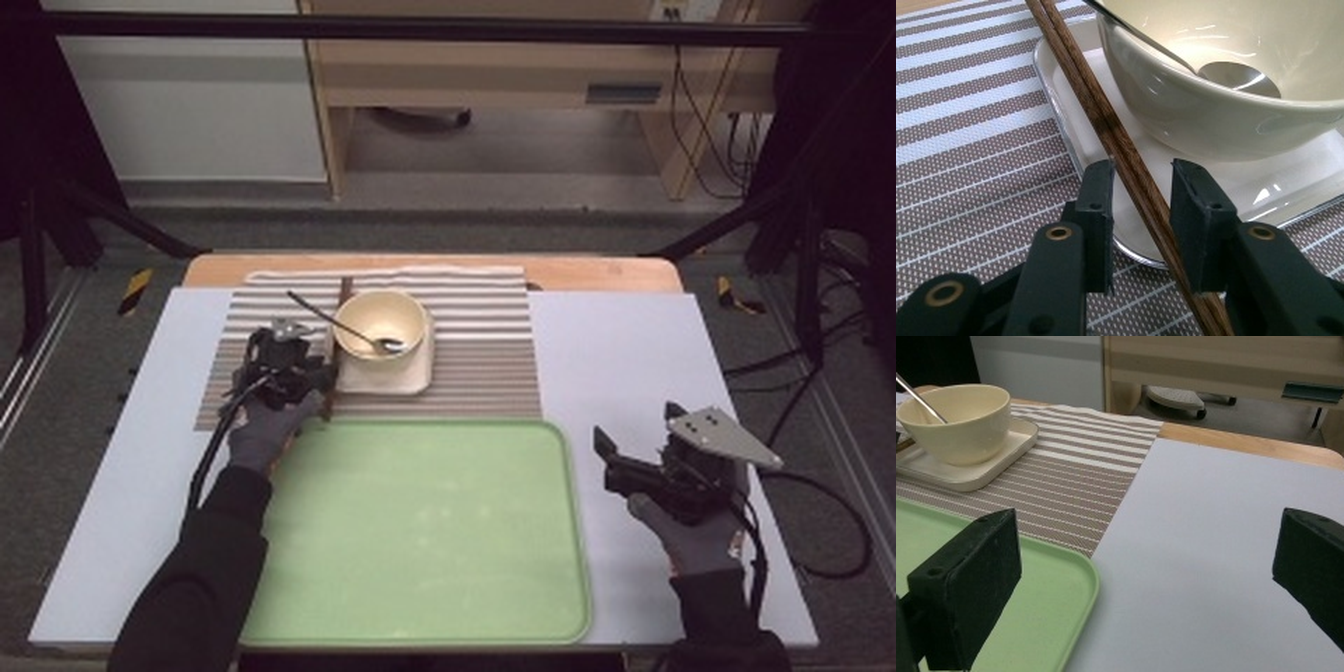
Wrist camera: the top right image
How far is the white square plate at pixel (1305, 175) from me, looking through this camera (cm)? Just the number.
15.2
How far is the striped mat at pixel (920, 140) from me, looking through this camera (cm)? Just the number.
15.1
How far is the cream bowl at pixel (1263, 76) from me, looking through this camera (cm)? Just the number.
17.0
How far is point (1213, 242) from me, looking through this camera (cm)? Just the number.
6.5
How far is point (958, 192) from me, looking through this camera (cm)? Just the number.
13.7
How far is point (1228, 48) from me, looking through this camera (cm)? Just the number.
17.3
